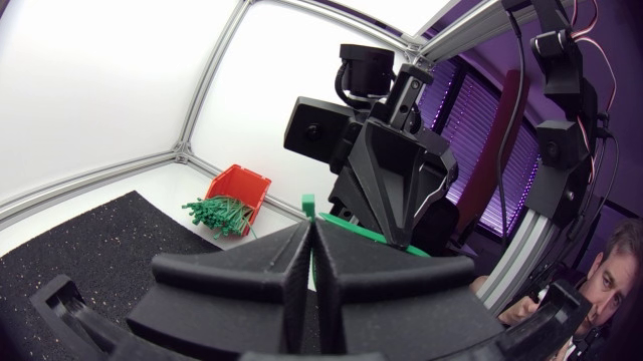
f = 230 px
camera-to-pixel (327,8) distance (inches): 28
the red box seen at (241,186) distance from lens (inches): 30
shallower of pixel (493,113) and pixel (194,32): pixel (194,32)
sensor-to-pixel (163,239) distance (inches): 16
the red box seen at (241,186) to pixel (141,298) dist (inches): 21
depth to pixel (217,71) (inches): 31
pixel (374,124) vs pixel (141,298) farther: pixel (141,298)
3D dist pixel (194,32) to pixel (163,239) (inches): 25
